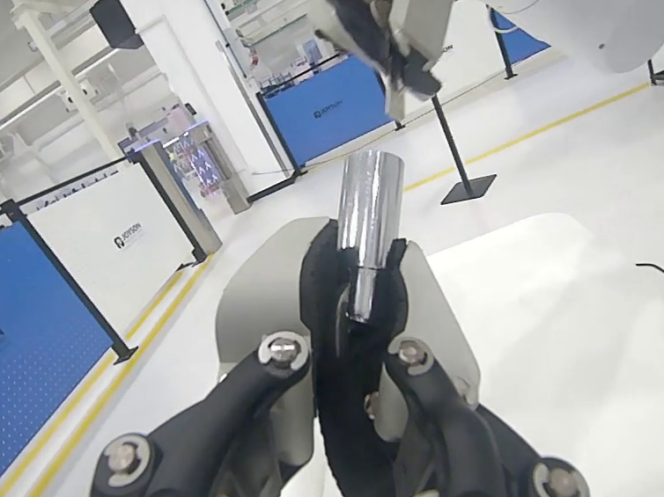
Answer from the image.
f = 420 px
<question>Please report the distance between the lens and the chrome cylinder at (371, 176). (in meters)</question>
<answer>~0.127 meters</answer>
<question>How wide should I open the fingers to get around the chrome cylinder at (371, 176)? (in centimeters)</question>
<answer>~1.7 centimeters</answer>
